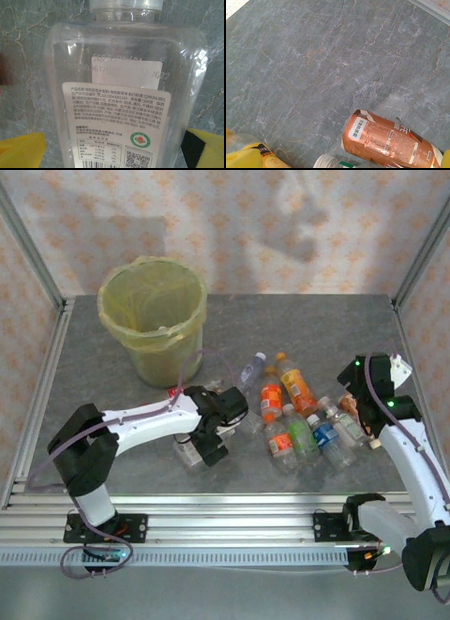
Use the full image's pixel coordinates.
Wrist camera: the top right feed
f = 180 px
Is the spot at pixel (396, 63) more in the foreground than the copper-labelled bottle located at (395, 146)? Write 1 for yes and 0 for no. 0
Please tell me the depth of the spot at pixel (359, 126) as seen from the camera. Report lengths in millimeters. Roughly 212 millimeters.
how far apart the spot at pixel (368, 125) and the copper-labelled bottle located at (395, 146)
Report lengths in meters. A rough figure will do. I'd say 0.04 meters.
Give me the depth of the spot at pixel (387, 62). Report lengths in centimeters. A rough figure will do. 30 centimeters.
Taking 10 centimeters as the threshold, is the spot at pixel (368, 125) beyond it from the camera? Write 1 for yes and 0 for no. 1
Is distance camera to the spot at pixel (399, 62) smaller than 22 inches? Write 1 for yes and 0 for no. 1
